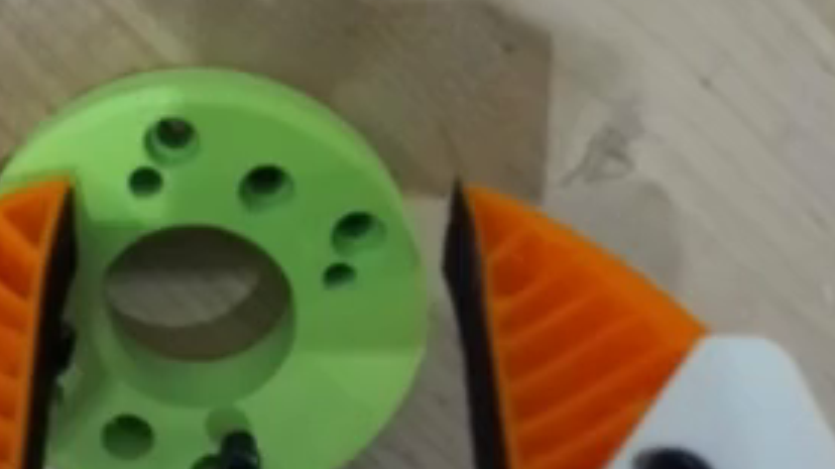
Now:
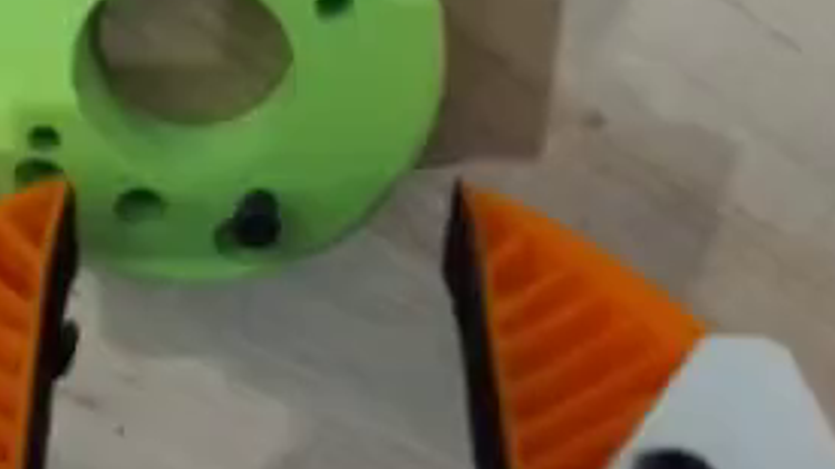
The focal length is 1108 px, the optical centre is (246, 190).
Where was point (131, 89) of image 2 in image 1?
[138, 333]
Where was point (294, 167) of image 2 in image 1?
[276, 416]
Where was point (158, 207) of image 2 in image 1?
[145, 438]
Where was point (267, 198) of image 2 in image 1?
[249, 439]
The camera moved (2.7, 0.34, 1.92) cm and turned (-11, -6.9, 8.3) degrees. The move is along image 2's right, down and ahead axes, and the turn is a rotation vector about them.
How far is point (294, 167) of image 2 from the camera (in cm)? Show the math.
Match in image 1: (276, 416)
Lens distortion: small
With the camera's turn undone = (276, 416) rotated by (11, 6.9, -8.3) degrees = (426, 186)
Parallax in x = 426 - 294 = 132 px
Pixels from centre = 426 - 246 = 180 px
Depth = (focal length * move right - pixels from centre * move ahead) / parallax = (1108 * 2.7 - 180 * 1.92) / 132 = (2991.6 - 345.6) / 132 = 2646 / 132 = 20.0 cm
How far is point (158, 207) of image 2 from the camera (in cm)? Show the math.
Match in image 1: (145, 438)
Lens distortion: small
With the camera's turn undone = (145, 438) rotated by (11, 6.9, -8.3) degrees = (300, 223)
Parallax in x = 300 - 158 = 142 px
Pixels from centre = 300 - 246 = 54 px
Depth = (focal length * move right - pixels from centre * move ahead) / parallax = (1108 * 2.7 - 54 * 1.92) / 142 = (2991.6 - 103.68) / 142 = 2887.92 / 142 = 20.3 cm
